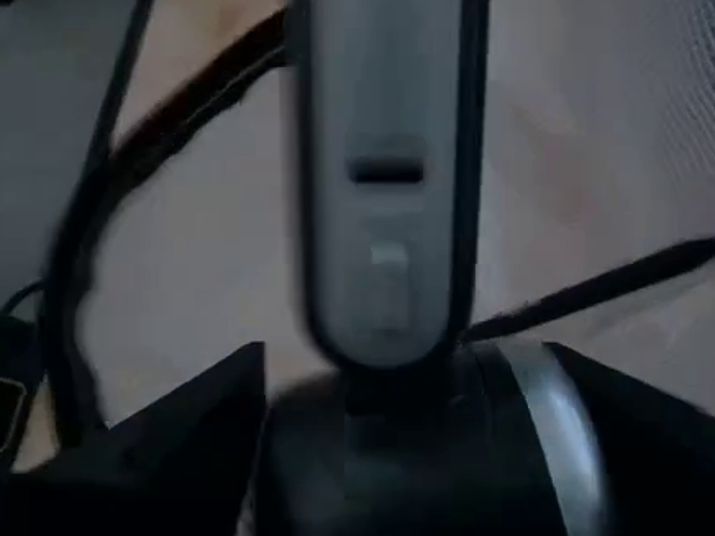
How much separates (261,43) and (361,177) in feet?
1.25

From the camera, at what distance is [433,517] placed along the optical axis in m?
0.07

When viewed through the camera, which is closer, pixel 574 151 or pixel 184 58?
pixel 574 151

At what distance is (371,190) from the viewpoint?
66mm

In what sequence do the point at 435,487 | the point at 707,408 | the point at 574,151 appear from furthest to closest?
the point at 574,151
the point at 707,408
the point at 435,487

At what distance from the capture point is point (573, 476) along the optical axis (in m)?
0.08

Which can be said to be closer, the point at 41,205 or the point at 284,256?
the point at 284,256

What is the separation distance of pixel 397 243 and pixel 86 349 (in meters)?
0.34

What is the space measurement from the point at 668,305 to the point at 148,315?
29.3 centimetres

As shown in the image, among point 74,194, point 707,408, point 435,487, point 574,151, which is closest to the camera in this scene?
point 435,487

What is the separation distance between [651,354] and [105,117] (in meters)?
0.42

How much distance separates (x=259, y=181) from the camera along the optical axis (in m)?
0.35

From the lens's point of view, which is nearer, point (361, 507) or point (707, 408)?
point (361, 507)

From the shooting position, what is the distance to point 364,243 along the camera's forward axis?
68mm

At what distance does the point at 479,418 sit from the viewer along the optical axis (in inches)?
3.03

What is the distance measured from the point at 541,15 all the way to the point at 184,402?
0.34 metres

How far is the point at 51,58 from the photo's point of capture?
0.48 metres

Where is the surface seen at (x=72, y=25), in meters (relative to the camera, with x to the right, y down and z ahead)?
(-0.264, -0.225, 0.488)

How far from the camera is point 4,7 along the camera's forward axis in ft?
1.76

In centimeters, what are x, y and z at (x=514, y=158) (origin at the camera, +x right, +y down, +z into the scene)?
(8.9, -6.2, 30.3)

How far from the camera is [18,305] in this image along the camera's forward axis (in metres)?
0.35

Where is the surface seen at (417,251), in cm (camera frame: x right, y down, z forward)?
(0.8, -0.2, 6.7)

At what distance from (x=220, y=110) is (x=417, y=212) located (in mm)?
357
